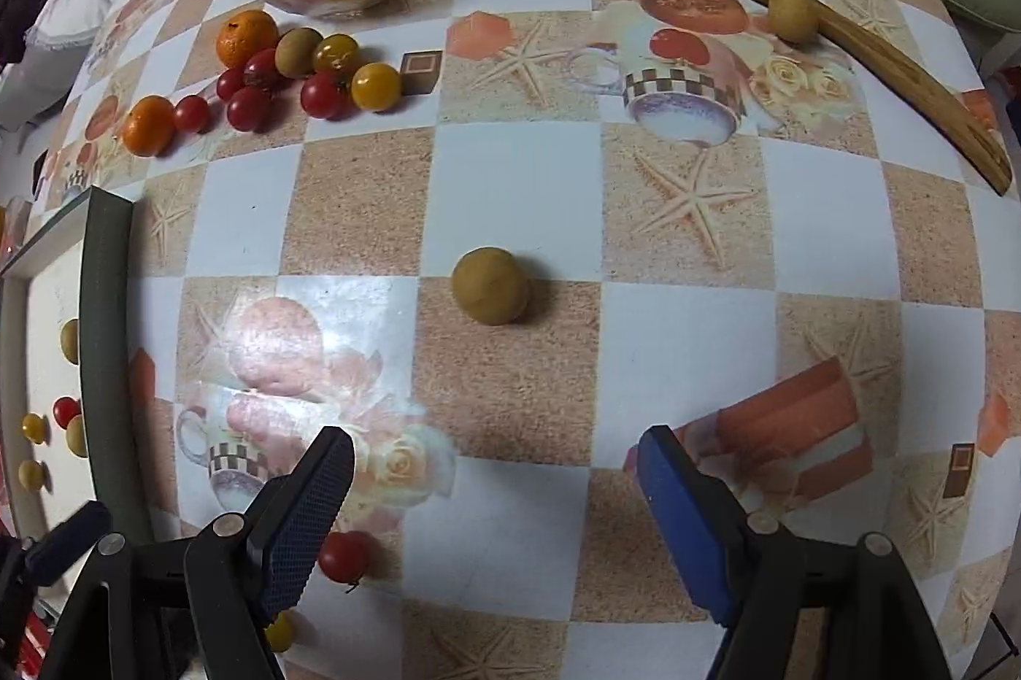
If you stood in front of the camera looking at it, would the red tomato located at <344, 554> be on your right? Yes.
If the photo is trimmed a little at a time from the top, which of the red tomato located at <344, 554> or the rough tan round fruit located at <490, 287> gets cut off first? The rough tan round fruit.
